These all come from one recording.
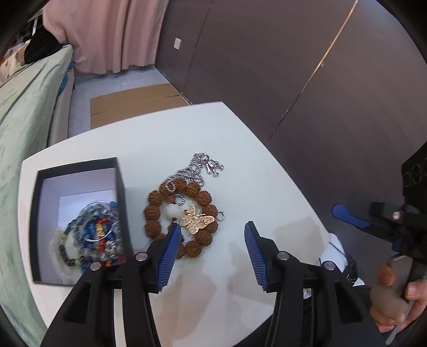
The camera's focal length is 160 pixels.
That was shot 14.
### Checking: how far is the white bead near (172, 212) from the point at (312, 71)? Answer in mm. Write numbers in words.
six hundred twenty millimetres

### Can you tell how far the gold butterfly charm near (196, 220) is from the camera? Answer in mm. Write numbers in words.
one hundred eighty-three millimetres

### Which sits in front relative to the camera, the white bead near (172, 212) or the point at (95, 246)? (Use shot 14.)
the point at (95, 246)

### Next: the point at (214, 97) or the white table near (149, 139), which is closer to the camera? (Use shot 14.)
the white table near (149, 139)

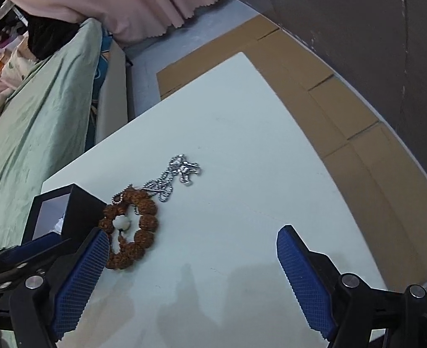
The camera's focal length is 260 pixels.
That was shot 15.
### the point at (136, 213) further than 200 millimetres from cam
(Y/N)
Y

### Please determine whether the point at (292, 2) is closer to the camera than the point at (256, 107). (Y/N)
N

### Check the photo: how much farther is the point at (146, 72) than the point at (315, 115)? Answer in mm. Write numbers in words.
six hundred eighty-three millimetres

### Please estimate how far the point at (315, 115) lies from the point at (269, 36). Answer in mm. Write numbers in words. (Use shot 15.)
five hundred fifty-seven millimetres

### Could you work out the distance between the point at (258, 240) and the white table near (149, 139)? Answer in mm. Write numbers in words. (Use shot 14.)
two hundred nineteen millimetres

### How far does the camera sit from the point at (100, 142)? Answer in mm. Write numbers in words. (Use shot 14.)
two hundred six millimetres

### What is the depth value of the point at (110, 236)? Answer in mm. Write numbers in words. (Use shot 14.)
one hundred forty-one millimetres

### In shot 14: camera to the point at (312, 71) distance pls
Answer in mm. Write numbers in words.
three hundred ninety-five millimetres

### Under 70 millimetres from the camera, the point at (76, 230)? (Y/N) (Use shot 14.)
N

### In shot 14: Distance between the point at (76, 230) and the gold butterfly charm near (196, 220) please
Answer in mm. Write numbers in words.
one hundred forty millimetres

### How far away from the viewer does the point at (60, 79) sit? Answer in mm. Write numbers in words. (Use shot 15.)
eight hundred six millimetres

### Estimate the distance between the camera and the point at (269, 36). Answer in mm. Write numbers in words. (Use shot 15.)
one thousand eighty-five millimetres

